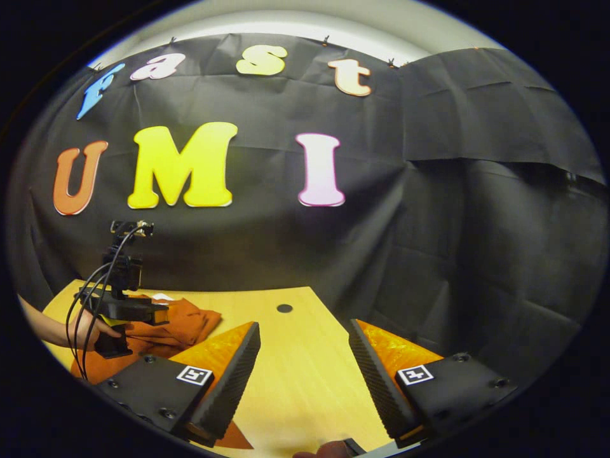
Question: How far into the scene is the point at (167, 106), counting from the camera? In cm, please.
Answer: 45.6 cm.

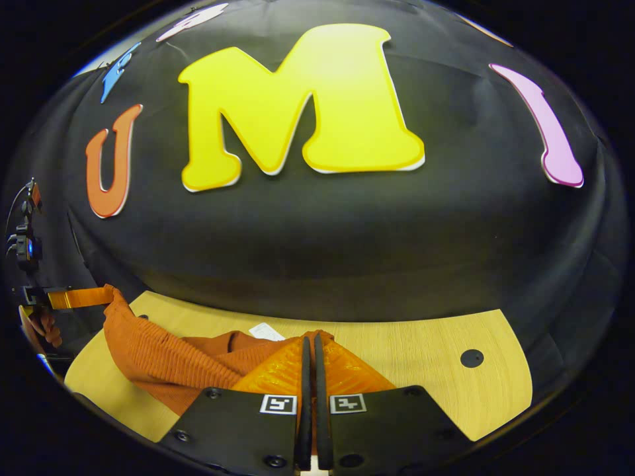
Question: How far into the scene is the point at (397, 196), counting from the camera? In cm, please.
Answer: 25.2 cm.

